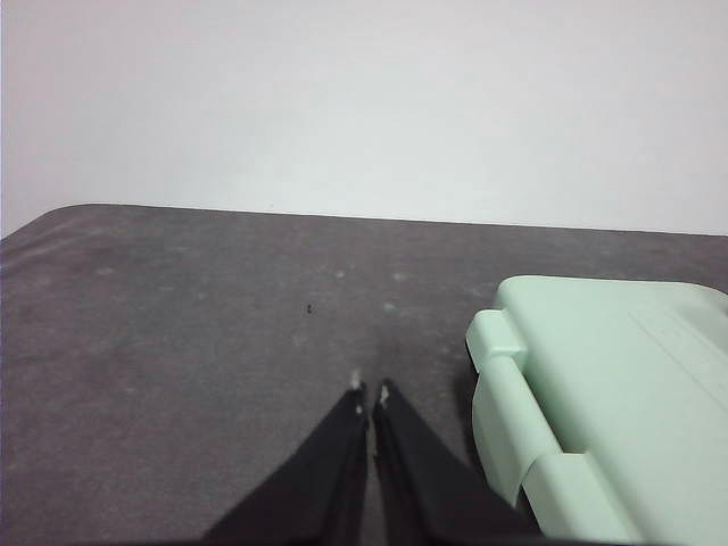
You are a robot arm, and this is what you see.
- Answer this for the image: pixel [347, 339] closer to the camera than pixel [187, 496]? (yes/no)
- no
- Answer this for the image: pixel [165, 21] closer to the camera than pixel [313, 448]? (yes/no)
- no
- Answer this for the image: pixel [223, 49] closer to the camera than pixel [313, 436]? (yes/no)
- no
